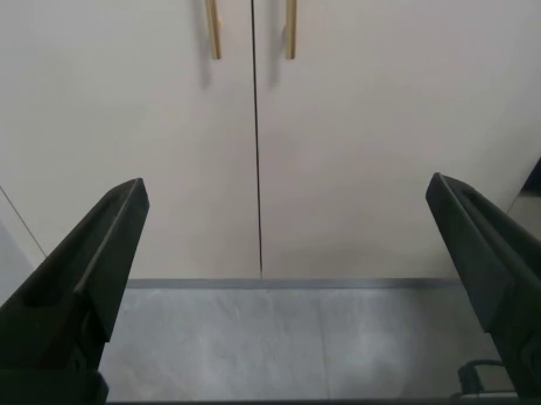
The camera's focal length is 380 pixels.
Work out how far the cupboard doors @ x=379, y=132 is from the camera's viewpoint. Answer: roughly 50.5 cm
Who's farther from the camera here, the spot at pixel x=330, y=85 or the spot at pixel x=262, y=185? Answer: the spot at pixel x=262, y=185
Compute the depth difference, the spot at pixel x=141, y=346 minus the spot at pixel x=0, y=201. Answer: roughly 20.6 cm
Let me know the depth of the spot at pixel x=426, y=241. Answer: roughly 68.2 cm
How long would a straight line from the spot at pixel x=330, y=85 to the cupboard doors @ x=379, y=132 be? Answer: roughly 10.0 cm
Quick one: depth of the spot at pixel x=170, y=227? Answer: roughly 63.9 cm
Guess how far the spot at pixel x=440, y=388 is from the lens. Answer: roughly 70.7 cm
